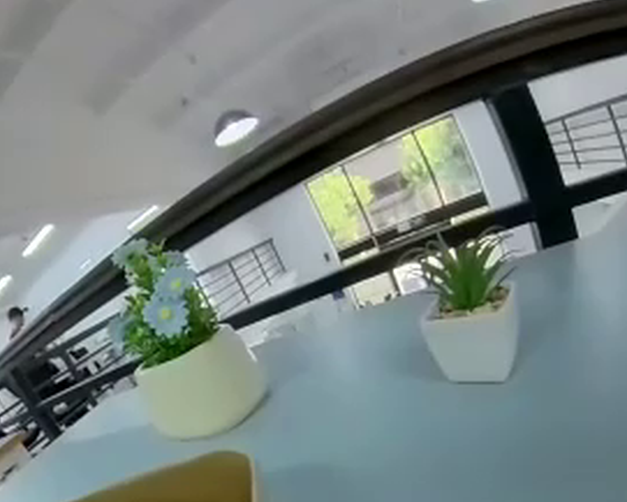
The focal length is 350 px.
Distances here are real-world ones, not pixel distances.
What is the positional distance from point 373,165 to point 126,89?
381.5cm

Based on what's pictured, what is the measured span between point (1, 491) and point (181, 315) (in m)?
0.461

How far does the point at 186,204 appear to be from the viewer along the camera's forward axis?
0.576 meters

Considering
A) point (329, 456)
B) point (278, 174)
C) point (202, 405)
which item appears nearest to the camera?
point (329, 456)

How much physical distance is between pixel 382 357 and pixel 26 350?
3.224 feet

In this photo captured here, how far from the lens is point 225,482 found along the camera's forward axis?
0.124 metres

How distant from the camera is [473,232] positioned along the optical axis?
0.528 meters

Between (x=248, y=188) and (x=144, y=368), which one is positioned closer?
(x=144, y=368)

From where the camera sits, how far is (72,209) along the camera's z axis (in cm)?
302.8

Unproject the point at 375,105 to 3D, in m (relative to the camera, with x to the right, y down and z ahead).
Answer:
(0.087, -0.196, 0.507)

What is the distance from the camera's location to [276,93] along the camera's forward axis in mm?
5118

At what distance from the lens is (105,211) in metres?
3.553

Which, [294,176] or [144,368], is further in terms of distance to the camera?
[294,176]

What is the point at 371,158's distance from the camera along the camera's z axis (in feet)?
20.022

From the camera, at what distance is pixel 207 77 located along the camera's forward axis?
4.369 m

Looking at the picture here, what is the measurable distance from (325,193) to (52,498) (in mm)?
6266

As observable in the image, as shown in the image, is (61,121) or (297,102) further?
(297,102)

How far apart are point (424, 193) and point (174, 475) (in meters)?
6.388

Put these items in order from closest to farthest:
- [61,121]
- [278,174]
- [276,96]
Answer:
1. [278,174]
2. [61,121]
3. [276,96]

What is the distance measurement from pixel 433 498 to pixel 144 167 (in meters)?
4.852

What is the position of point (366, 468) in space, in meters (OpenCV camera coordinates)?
(0.035, 0.110, 0.165)

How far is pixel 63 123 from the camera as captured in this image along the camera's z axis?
3318 millimetres

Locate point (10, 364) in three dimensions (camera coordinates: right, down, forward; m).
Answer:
(-0.930, 0.288, 0.778)
